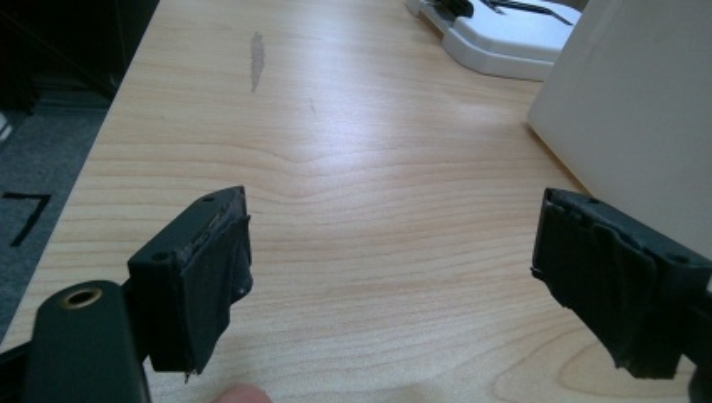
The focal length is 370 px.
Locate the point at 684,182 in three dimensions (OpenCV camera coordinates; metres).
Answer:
(0.151, -0.009, 0.166)

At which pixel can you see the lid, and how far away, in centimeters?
[504, 39], 30.9 centimeters

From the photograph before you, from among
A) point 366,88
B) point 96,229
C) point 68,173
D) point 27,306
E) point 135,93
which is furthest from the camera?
point 68,173

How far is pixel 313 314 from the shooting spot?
125 millimetres

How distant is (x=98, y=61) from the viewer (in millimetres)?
1133

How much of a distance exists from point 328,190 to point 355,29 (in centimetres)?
22.2

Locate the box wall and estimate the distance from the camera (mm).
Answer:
(637,108), 187 mm

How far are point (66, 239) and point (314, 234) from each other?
0.09 meters

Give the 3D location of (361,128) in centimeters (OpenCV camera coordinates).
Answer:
(0.3, -4.3, 21.5)

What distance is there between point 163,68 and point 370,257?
174 millimetres

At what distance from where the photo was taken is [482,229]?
17.5 centimetres

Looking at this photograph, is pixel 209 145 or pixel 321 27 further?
pixel 321 27

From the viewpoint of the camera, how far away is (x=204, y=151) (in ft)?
0.57

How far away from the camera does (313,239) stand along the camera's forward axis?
0.487 ft

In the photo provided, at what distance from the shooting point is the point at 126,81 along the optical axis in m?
0.20

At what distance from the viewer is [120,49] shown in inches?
43.96

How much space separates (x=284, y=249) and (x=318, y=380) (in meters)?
0.05

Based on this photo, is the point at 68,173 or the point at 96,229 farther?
the point at 68,173

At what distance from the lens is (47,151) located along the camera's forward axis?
1.02m
